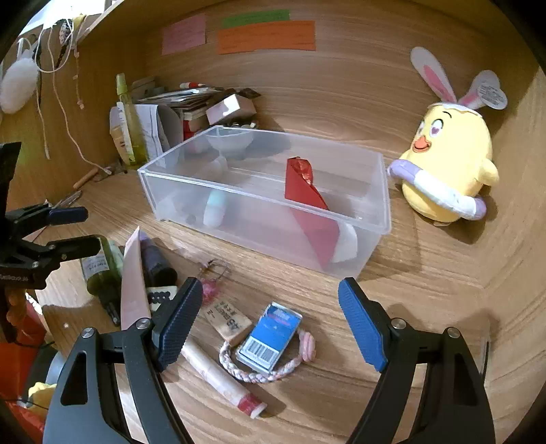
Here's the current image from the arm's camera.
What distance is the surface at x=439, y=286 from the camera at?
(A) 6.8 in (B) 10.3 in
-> (A) 6.8 in
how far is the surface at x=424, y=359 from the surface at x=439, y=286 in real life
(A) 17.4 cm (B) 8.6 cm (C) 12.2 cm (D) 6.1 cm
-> (A) 17.4 cm
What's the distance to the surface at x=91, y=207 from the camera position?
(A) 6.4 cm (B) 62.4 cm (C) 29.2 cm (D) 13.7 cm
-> (C) 29.2 cm
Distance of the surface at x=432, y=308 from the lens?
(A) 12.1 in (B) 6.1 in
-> (B) 6.1 in
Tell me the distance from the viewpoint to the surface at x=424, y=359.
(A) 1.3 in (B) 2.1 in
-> (B) 2.1 in
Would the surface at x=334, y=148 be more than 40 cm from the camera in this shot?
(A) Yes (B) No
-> (B) No
